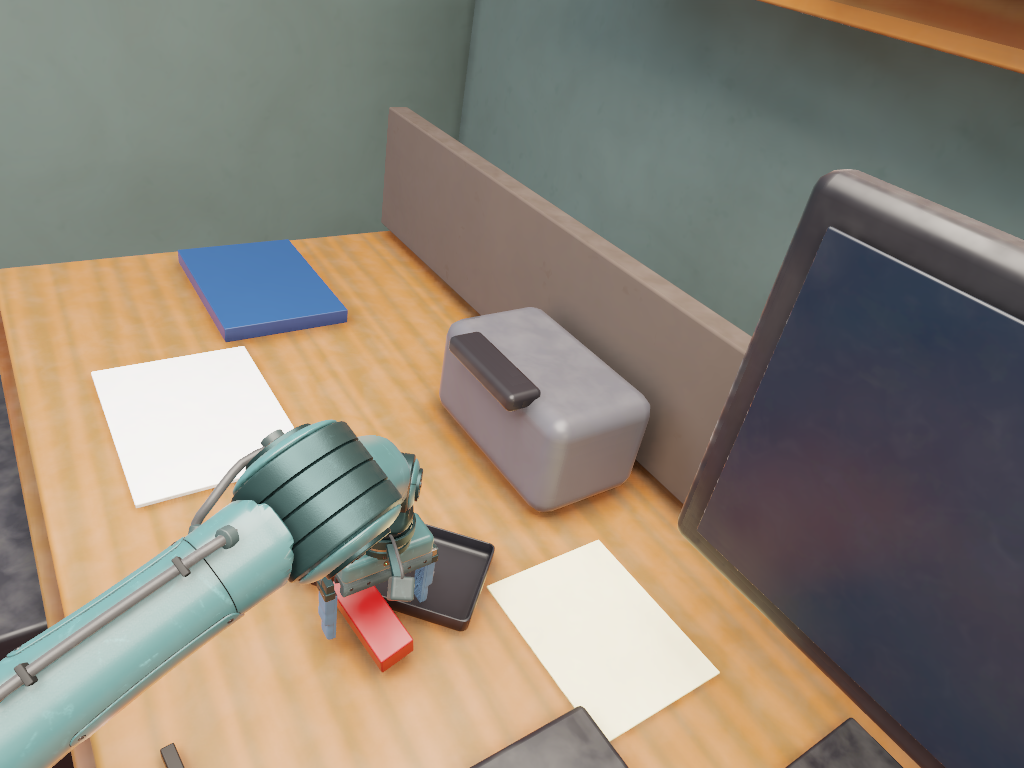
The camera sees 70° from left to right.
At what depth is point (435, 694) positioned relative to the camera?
0.842 meters

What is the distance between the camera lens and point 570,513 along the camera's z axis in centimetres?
112.6

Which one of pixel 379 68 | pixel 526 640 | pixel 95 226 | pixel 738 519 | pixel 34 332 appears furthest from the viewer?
pixel 379 68

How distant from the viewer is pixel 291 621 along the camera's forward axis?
0.889 metres

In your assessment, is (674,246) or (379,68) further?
(379,68)

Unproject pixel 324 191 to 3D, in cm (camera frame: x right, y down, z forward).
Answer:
(-69.7, -71.5, 270.3)

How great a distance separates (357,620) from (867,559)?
21.80 inches

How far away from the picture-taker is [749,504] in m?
0.771

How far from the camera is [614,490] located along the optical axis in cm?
118.7

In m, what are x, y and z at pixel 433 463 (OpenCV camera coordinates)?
(-0.126, 0.128, 1.169)

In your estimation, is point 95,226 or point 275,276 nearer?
point 275,276

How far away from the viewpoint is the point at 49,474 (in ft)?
3.339

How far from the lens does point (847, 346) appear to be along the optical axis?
642 millimetres

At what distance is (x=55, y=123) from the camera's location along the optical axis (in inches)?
83.43

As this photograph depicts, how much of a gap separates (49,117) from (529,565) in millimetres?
2017

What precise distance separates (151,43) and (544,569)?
202.0cm

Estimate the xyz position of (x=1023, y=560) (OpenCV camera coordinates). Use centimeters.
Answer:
(39.2, 13.5, 55.8)

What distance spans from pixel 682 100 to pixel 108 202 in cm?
178.8

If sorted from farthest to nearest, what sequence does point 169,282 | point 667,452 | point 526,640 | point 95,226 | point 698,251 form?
point 95,226
point 698,251
point 169,282
point 667,452
point 526,640

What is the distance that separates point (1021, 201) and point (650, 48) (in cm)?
104.2

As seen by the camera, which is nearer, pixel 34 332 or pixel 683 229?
pixel 34 332

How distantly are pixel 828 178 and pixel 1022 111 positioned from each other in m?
0.996

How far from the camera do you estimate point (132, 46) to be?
6.954ft
